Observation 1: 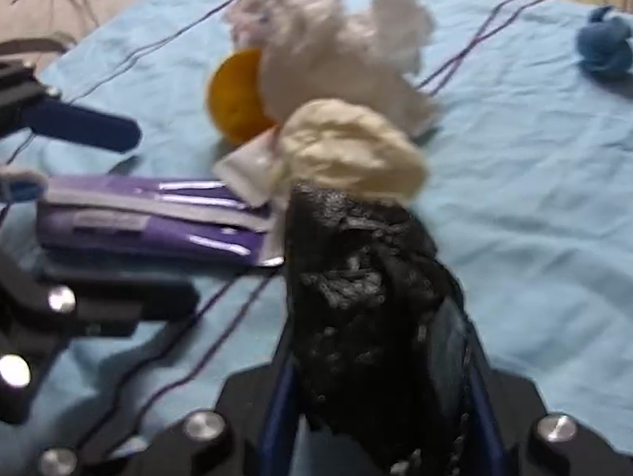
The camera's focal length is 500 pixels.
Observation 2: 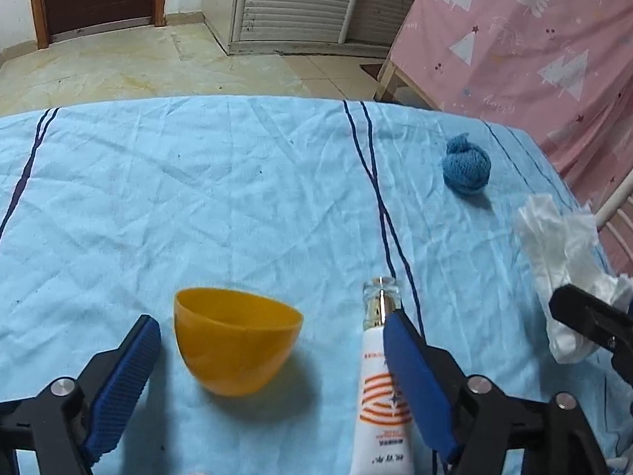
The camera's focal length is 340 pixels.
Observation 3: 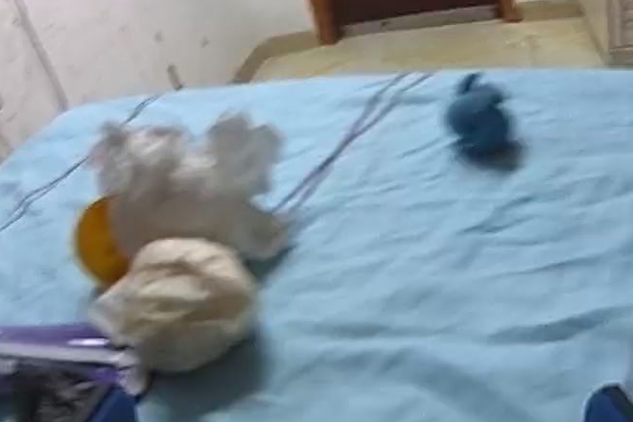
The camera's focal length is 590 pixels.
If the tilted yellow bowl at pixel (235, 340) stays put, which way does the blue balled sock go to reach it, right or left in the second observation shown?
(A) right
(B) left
B
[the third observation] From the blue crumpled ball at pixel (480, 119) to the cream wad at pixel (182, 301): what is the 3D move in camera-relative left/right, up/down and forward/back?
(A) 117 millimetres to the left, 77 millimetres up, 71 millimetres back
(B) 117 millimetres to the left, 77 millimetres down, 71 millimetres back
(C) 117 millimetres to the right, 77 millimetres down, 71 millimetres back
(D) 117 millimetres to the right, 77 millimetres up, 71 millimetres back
B
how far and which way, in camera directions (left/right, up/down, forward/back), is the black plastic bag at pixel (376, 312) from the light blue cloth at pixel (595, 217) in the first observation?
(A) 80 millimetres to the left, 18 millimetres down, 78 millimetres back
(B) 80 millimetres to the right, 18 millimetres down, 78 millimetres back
A
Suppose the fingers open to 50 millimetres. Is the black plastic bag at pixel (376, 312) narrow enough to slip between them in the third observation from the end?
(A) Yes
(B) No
A
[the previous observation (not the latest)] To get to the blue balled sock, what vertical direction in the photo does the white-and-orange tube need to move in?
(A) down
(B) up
B
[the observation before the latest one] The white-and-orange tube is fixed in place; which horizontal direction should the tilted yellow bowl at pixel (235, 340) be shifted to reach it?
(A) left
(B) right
B
